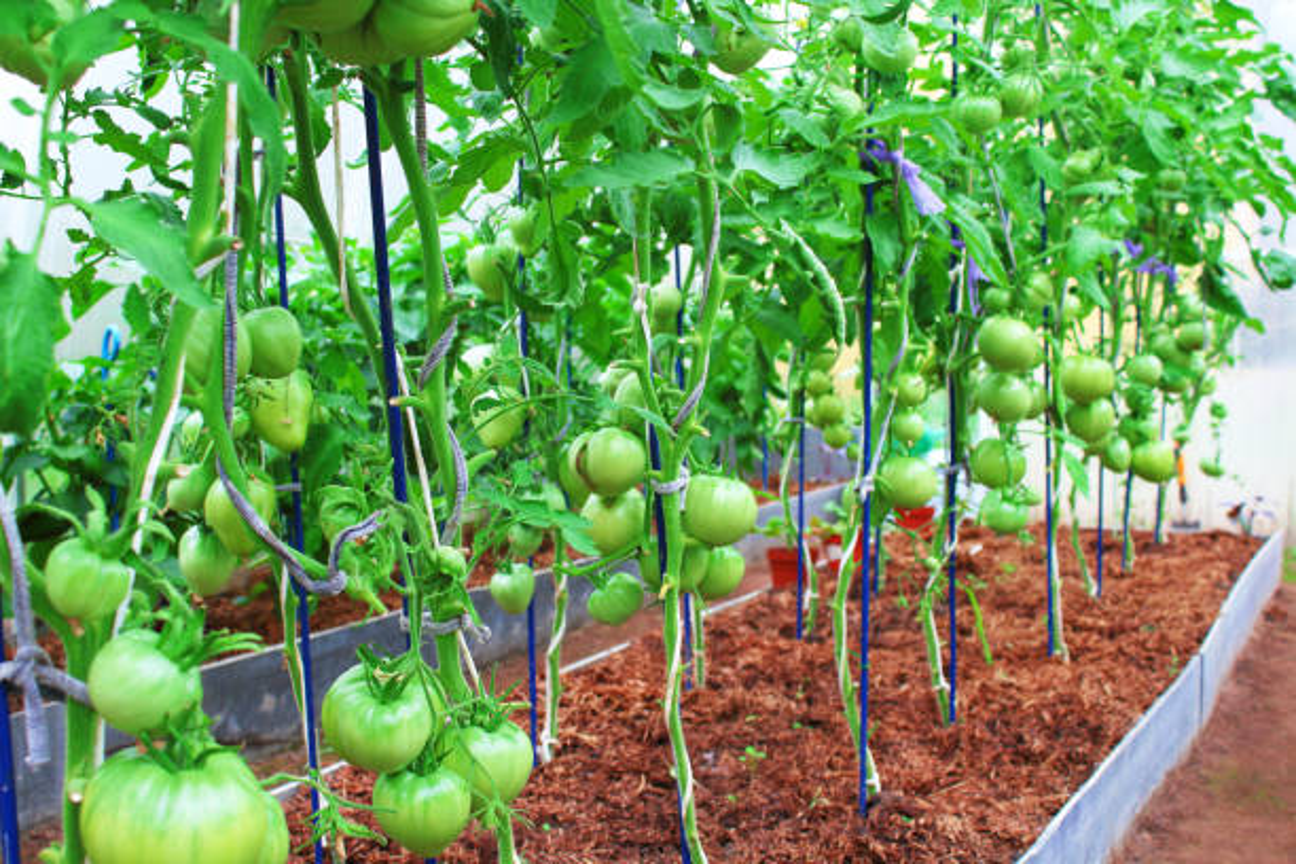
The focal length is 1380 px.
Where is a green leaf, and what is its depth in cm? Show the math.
Position in the image: (149, 244)
Edges: (81, 202), (210, 301)
Apparent span = sqrt((210 - 81)**2 + (301 - 202)**2) = 163 px
True span ~ 8.9 cm
Depth = focal length * true span / apparent span = 1380 * 8.9 / 163 = 75.3 cm
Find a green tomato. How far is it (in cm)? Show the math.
Position in the image: (378, 721)
Edges: (320, 714), (437, 725)
Apparent span = sqrt((437 - 320)**2 + (725 - 714)**2) = 118 px
True span ~ 8.5 cm
Depth = focal length * true span / apparent span = 1380 * 8.5 / 118 = 99.4 cm
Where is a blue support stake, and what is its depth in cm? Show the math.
Position in the image: (867, 524)
Edges: (860, 810), (867, 162)
Apparent span = sqrt((867 - 860)**2 + (810 - 162)**2) = 648 px
True span ~ 81.9 cm
Depth = focal length * true span / apparent span = 1380 * 81.9 / 648 = 174.4 cm
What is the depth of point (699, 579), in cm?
145.8
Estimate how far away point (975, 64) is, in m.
1.97
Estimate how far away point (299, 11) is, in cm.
83.2
